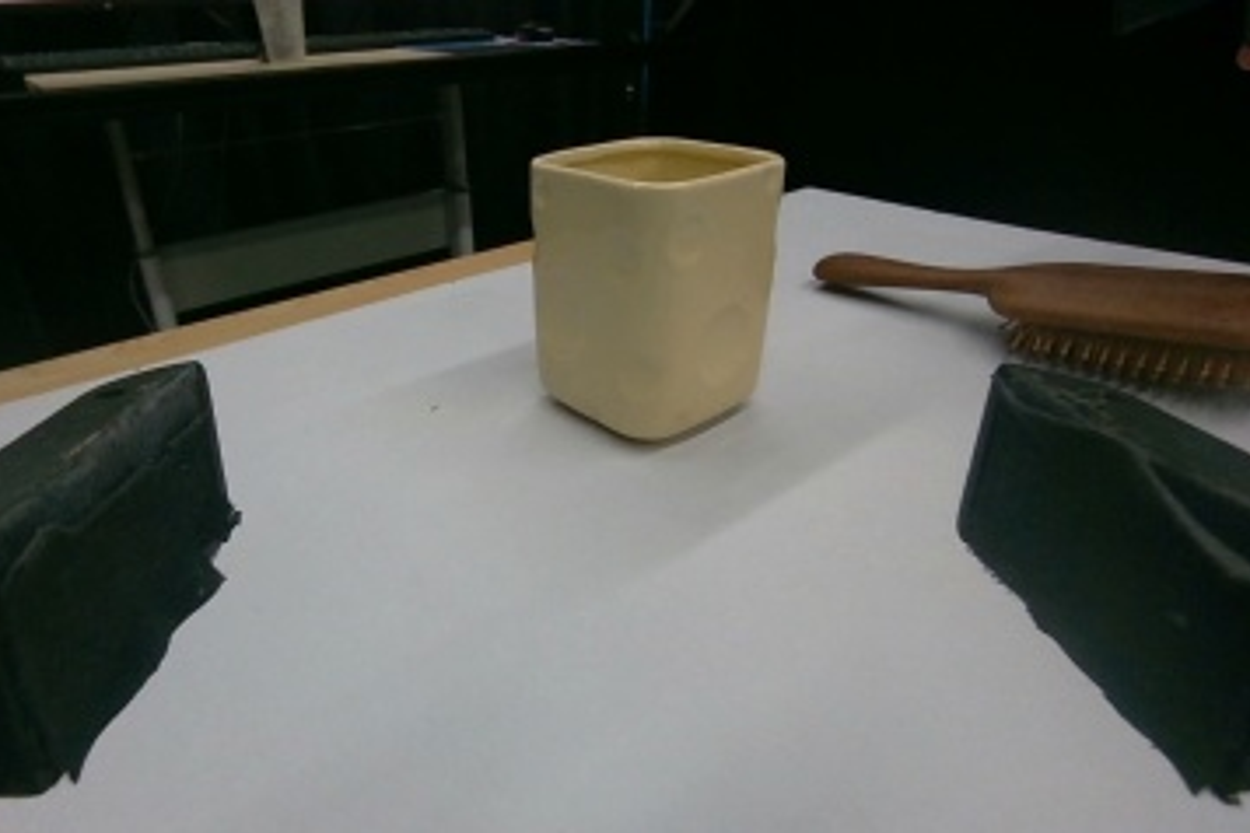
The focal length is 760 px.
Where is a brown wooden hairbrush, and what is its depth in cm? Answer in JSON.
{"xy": [1129, 323], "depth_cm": 34.4}
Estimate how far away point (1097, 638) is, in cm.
7.4
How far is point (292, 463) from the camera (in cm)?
32.2
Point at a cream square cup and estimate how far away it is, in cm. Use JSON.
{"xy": [653, 204], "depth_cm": 26.9}
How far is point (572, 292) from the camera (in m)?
0.311
